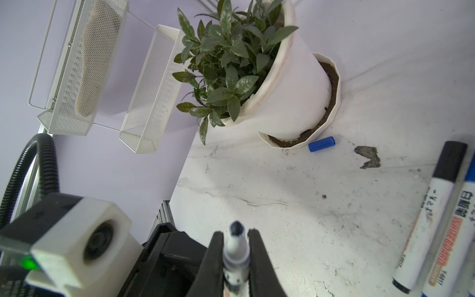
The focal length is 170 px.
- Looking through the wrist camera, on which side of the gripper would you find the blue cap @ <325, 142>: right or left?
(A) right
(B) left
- A
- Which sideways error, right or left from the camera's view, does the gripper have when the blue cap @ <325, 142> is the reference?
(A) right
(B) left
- B
